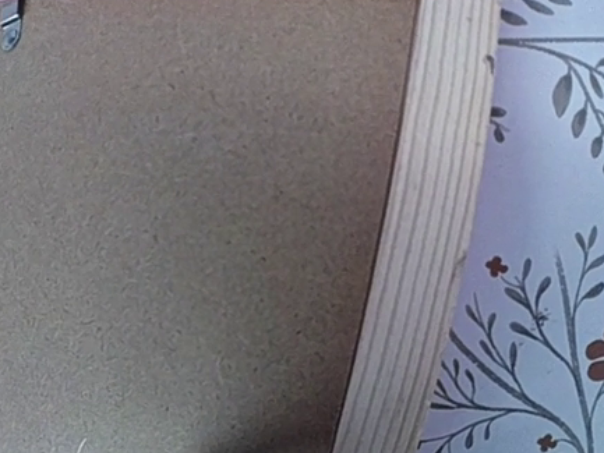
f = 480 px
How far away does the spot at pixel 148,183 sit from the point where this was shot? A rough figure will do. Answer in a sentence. Along the camera's viewing axis, the spot at pixel 148,183 is 10 centimeters out.
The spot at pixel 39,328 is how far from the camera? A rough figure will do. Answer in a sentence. From the viewpoint of this photo, the spot at pixel 39,328 is 11 centimeters away.
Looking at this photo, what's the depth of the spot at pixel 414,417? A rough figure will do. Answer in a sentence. The picture puts the spot at pixel 414,417 at a depth of 8 centimeters.
